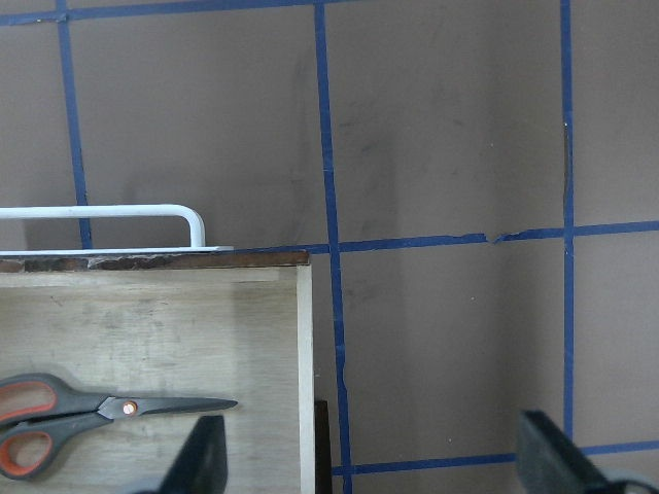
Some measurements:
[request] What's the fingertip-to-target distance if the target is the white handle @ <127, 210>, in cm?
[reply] 24.6 cm
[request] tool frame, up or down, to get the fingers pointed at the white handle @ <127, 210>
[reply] up
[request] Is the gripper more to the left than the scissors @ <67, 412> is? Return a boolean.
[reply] false
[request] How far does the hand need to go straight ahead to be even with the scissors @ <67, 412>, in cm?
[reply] 19.3 cm
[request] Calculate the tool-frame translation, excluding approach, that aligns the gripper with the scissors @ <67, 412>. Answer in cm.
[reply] left by 21.2 cm; down by 8.4 cm
